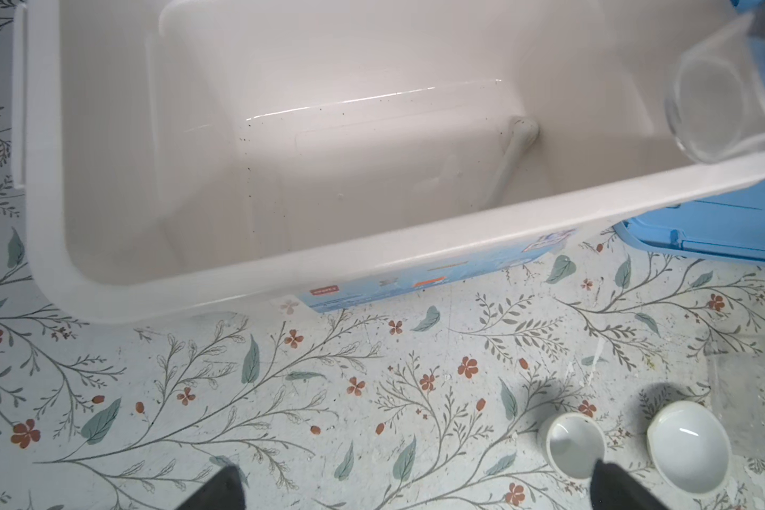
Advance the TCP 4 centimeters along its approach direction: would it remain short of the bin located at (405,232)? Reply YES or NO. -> YES
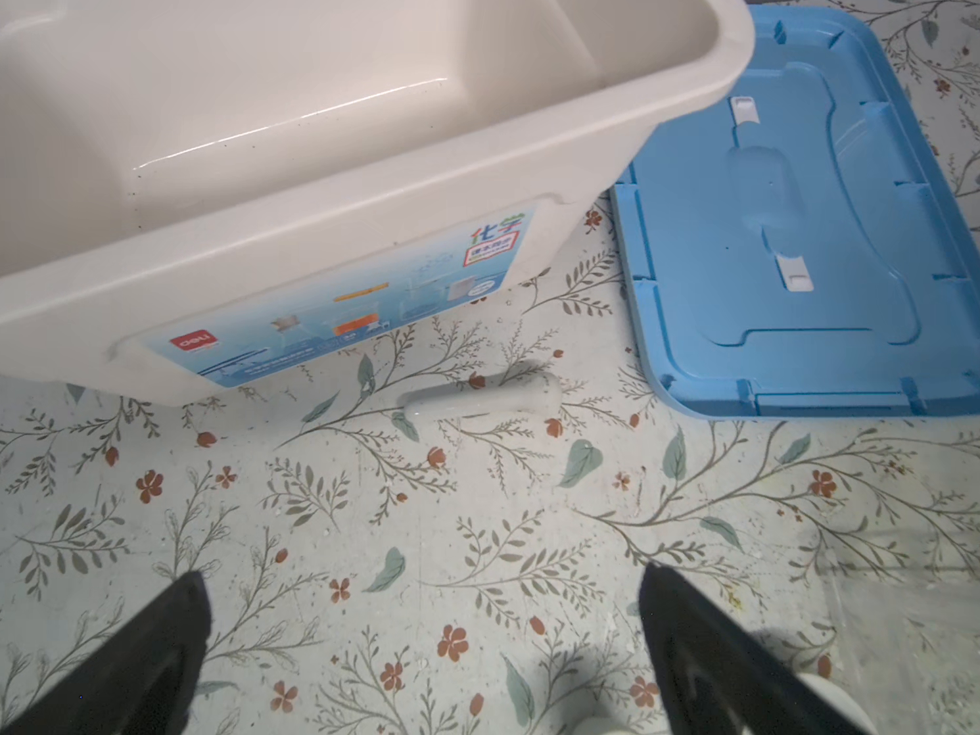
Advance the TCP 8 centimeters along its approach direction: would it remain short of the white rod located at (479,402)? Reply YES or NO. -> YES
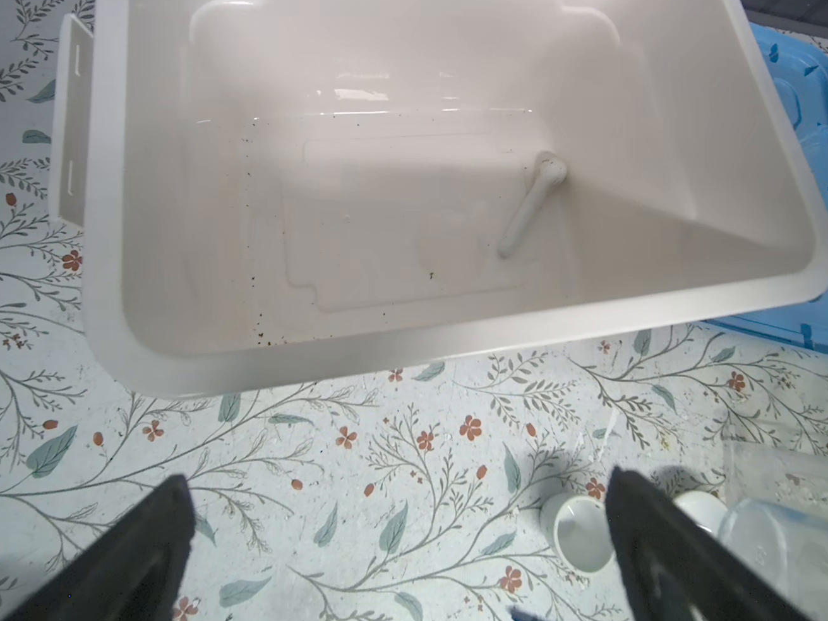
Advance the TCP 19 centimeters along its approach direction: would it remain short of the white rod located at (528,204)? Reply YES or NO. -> YES
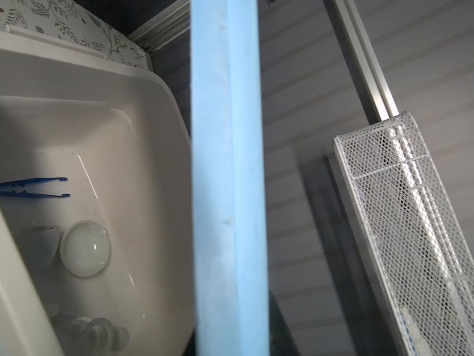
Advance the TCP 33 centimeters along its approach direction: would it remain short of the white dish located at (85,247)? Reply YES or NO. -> NO
